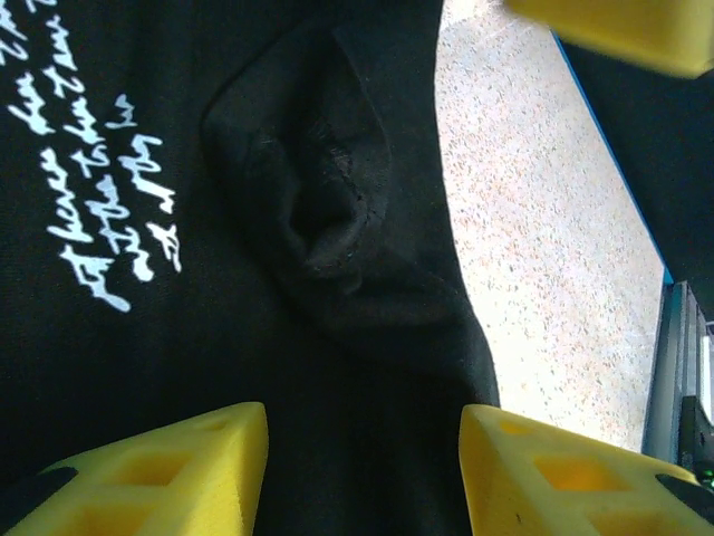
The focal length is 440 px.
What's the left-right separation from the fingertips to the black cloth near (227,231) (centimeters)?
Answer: 3.6 cm left.
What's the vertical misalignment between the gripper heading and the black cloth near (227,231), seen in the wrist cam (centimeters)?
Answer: 2.9 cm up.
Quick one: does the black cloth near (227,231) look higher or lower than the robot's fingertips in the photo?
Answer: Higher.
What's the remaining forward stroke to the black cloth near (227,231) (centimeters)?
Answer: 3.8 cm.
